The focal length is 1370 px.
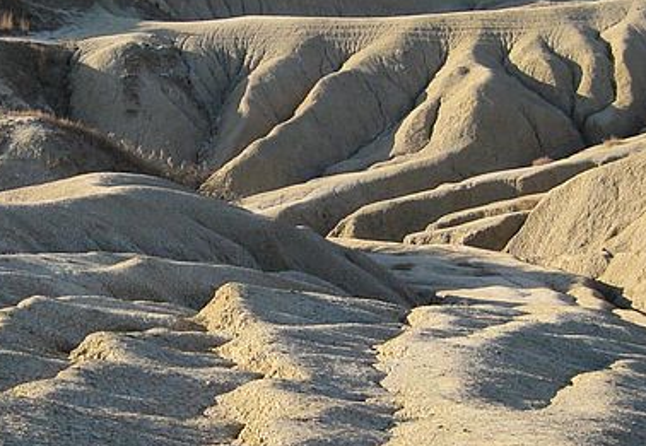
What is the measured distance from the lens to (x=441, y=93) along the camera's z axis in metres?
40.8

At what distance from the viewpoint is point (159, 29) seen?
4428 cm

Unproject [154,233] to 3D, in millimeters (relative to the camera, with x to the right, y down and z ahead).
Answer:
(-2346, 142, 19047)

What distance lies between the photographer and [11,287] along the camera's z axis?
13.6 meters

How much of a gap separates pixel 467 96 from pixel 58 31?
532 inches

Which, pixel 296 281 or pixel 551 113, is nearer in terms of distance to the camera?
pixel 296 281

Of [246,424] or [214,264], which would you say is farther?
[214,264]

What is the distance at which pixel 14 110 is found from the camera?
3091 cm

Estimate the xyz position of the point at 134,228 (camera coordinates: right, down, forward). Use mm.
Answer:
(-2608, 70, 18862)

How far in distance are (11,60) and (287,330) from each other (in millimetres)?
27273

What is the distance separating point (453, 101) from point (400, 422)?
1216 inches

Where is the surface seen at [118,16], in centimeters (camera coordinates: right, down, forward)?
(-707, -716, 4730)

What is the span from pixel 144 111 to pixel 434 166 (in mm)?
8729

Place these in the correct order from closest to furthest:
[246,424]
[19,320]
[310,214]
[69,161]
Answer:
[246,424] → [19,320] → [69,161] → [310,214]

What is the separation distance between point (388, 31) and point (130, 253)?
27.5 m

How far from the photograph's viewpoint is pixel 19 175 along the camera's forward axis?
25.6 meters

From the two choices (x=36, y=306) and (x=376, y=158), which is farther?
(x=376, y=158)

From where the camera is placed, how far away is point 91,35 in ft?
143

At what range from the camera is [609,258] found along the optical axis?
25.4 meters

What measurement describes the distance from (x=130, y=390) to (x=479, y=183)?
77.6 feet

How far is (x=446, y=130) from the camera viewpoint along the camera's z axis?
127 ft

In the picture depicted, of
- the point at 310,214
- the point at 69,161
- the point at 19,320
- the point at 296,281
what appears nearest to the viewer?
the point at 19,320

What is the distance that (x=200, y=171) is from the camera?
128 feet
